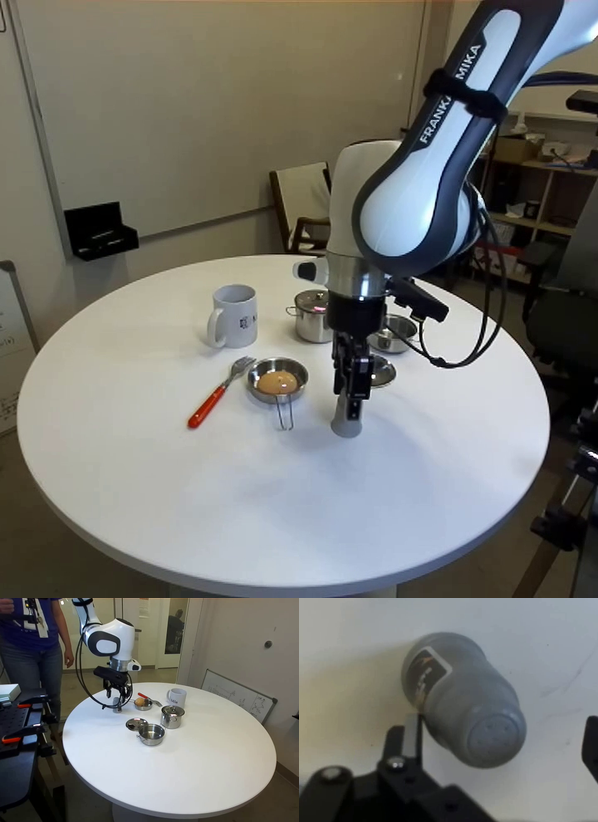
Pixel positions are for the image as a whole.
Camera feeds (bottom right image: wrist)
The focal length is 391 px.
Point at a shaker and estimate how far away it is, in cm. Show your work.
Pixel: (458, 685)
Opposite edges: (428, 731), (498, 672)
Span in pixels = √((498 − 428)² + (731 − 672)²) = 92 px
Physical span ≈ 3.4 cm
Distance = focal length × physical span ÷ span in pixels = 391 × 3.4 ÷ 92 = 14.4 cm
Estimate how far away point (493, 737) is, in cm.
13.1
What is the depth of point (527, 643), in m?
0.205
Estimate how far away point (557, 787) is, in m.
0.244
